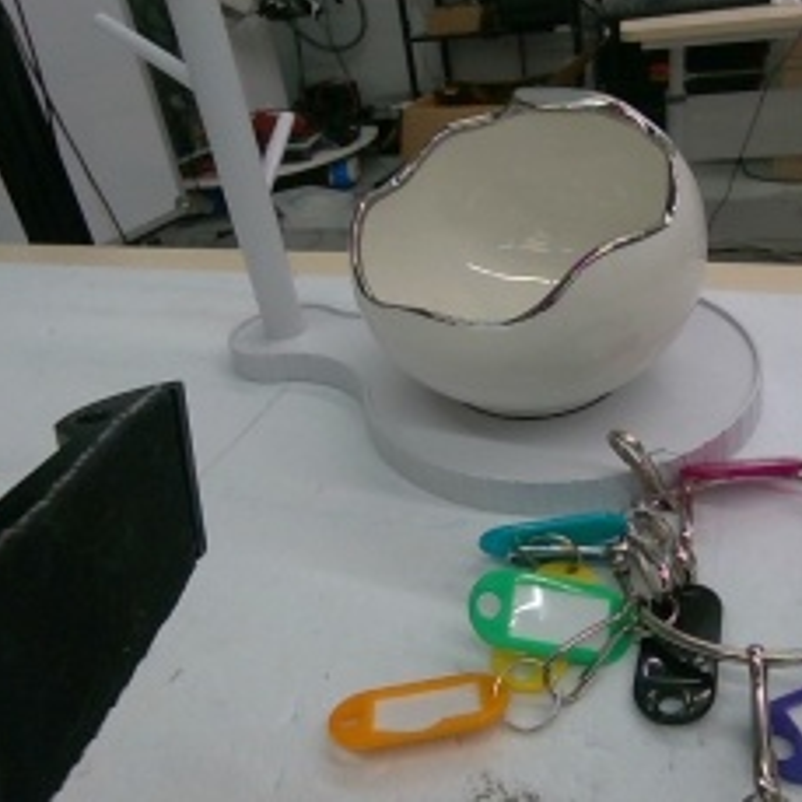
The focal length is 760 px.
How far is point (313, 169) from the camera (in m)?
2.93
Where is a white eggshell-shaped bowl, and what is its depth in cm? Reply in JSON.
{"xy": [527, 260], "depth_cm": 33.6}
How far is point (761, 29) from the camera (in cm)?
121.4
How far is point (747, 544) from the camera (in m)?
0.24
